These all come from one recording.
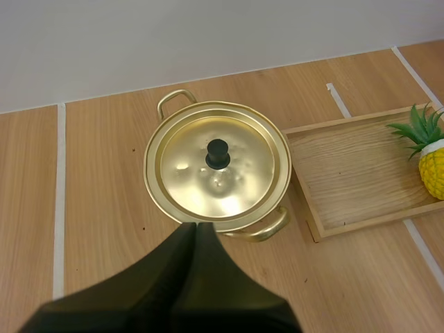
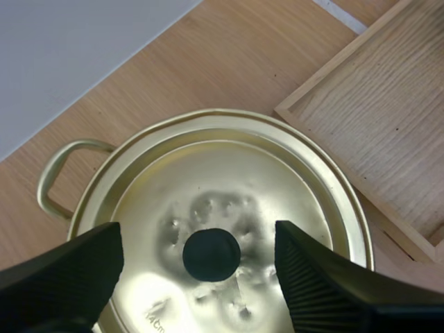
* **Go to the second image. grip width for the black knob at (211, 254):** 30 mm
